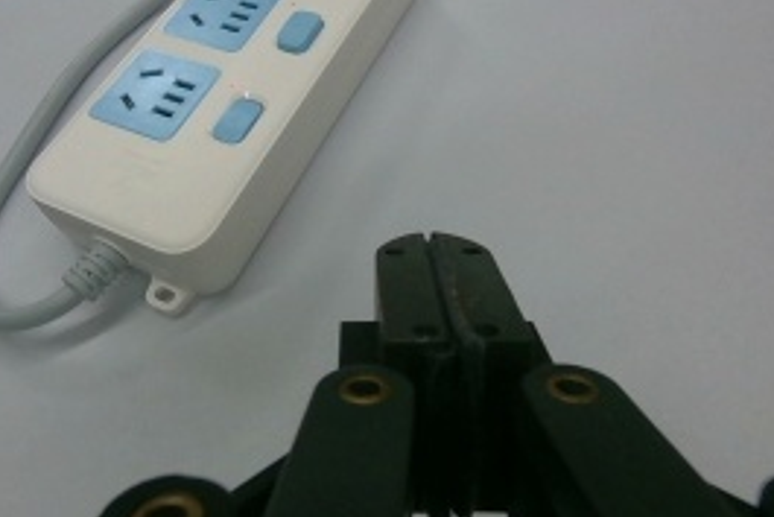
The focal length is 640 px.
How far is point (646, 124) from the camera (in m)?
0.226
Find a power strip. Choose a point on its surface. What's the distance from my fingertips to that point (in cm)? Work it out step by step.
Where the fingertips would meet: at (430, 285), depth ≈ 11.4 cm
Power strip: at (165, 176), depth ≈ 19.3 cm
Forward = object depth - fingertip depth = 19.3 - 11.4 = 7.9 cm
Right of the fingertips ≈ -7.4 cm
Down from the fingertips ≈ -2.8 cm
Straight-line distance = √(forward² + right² + down²) = √(7.9² + (-7.4)² + (-2.8)²) = 11.2 cm
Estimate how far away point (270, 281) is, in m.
0.206
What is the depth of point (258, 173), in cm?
19.4
